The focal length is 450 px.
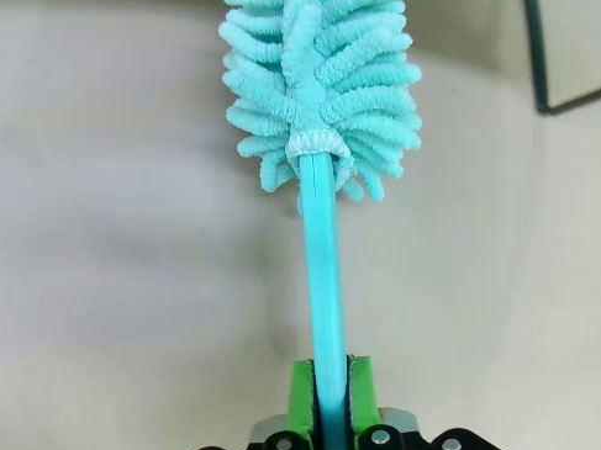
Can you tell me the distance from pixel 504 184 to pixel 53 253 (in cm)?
24.6

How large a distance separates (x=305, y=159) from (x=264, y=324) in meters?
0.099

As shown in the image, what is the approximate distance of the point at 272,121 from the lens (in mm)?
148

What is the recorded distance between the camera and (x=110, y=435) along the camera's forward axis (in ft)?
0.622

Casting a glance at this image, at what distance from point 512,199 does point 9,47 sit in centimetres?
29.6

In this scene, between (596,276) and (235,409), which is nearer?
(235,409)

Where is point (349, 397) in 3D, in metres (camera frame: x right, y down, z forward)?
(0.015, 0.051, 0.127)

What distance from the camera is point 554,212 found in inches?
10.01

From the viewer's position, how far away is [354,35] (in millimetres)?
137

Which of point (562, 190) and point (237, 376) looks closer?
point (237, 376)

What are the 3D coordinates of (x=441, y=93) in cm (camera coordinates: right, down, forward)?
(8.0, -7.6, 24.0)

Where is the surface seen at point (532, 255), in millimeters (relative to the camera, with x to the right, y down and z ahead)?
(141, 17, 248)

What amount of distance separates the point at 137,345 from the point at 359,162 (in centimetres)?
13.1

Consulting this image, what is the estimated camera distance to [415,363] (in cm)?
22.6

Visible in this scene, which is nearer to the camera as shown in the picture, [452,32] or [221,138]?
[221,138]

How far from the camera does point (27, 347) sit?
184 millimetres

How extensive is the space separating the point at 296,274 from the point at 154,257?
2.69 inches

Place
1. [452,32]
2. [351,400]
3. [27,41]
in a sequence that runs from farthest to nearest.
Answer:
[452,32] > [27,41] > [351,400]

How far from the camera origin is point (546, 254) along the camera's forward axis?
0.822 feet

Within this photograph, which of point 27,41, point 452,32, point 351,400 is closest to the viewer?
point 351,400

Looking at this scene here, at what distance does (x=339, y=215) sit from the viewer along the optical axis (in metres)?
0.222

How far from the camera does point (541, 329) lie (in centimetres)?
24.7

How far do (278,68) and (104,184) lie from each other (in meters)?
0.106
